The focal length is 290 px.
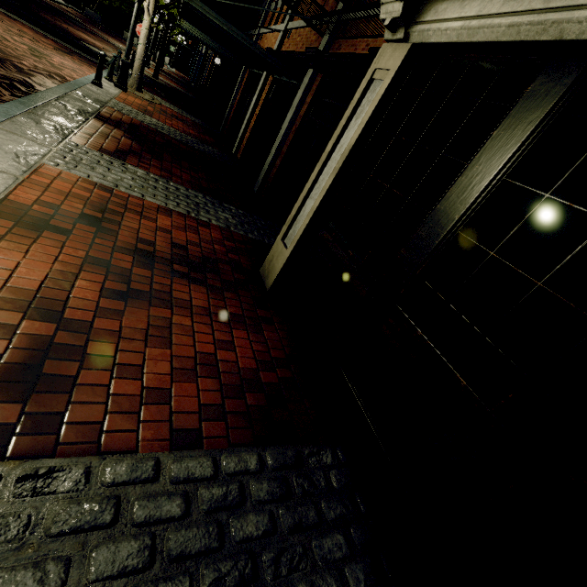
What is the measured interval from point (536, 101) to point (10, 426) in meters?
3.56

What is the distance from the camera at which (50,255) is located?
8.57 feet

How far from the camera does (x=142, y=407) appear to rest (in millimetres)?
1965

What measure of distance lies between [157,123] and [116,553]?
394 inches

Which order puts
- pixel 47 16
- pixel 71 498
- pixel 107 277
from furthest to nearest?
pixel 47 16 → pixel 107 277 → pixel 71 498

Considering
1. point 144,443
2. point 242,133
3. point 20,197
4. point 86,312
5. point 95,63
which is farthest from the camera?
point 95,63

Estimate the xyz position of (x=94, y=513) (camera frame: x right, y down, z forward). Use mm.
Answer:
(-968, 1066, 1424)

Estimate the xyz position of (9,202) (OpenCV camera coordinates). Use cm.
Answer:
(-280, -90, 289)

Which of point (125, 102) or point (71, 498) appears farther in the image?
point (125, 102)

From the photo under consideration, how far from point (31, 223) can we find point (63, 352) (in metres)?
1.66

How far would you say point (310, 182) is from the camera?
146 inches

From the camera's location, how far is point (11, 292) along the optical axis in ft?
7.06

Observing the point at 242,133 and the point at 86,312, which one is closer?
the point at 86,312

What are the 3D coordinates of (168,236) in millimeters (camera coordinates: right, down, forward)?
(-1653, -757, 3875)

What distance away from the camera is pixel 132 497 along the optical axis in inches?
60.8

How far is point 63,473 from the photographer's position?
58.4 inches

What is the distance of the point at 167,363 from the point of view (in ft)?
7.61

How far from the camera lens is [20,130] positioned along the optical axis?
4086 millimetres

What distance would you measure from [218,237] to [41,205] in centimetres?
213

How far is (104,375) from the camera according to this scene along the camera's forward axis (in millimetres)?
1999

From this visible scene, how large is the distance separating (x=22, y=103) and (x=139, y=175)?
7.25 feet

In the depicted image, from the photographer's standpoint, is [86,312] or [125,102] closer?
[86,312]

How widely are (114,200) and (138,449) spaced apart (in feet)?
11.1
